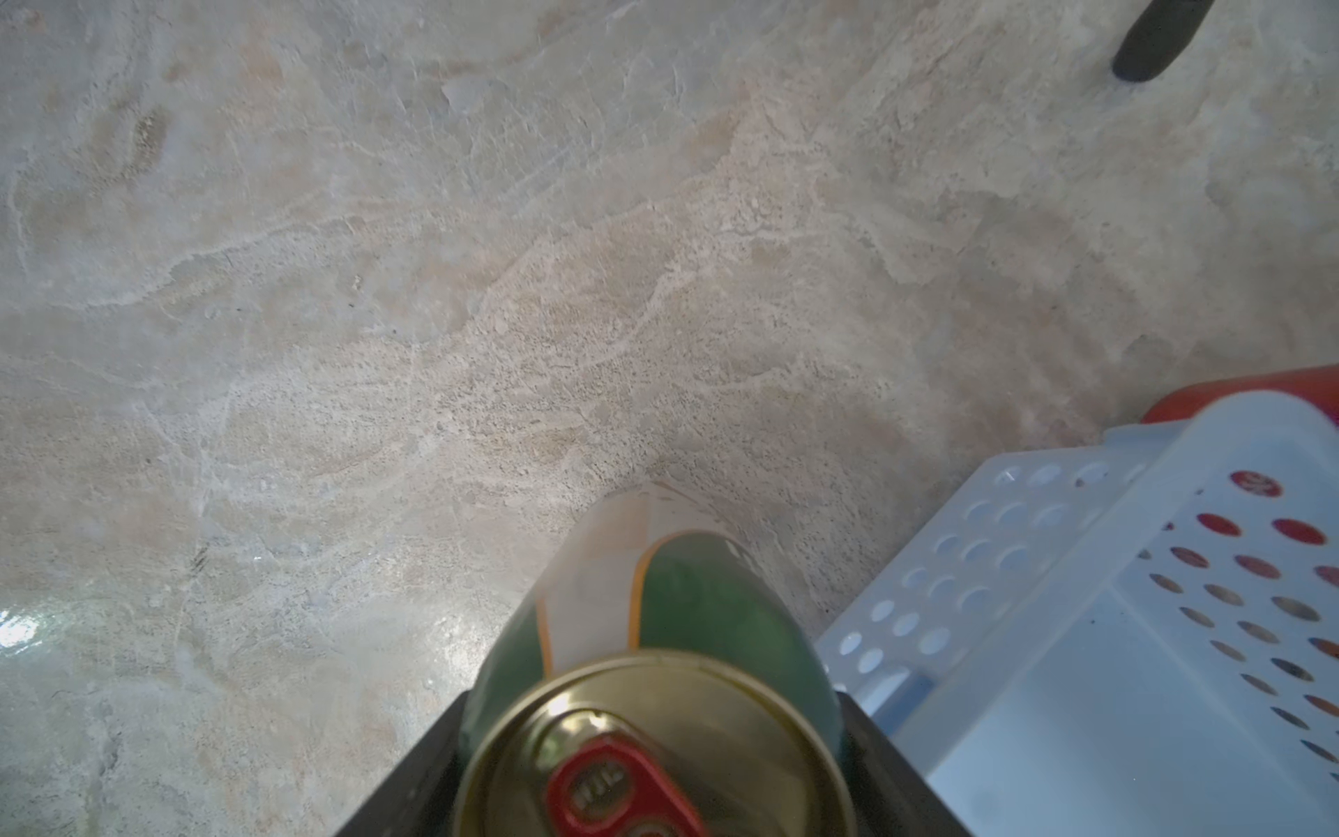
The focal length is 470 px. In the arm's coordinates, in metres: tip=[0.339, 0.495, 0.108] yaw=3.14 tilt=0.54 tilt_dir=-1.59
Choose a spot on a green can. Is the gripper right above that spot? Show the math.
Green can: at (630, 655)
Spot straight below the gripper: (651, 713)
Error right in the image ≈ -0.003 m
Error up in the image ≈ 0.022 m
Image right, in the arm's axes = (cos(yaw), sin(yaw)) = (cos(3.14), sin(3.14)) = (-1.000, 0.002)
Image up, in the arm's axes = (-sin(yaw), cos(yaw)) = (-0.002, -1.000)
Move = error right × image right + error up × image up = -0.003 × (-1.000, 0.002) + 0.022 × (-0.002, -1.000) = (0.003, -0.022) m
Goal = tip + move = (0.339, 0.495) + (0.003, -0.022) = (0.342, 0.473) m
Distance to move = √(0.003² + (-0.022)²) = 0.022 m
Lined up (within 0.02 m)? 0.022 ≥ 0.02, so no
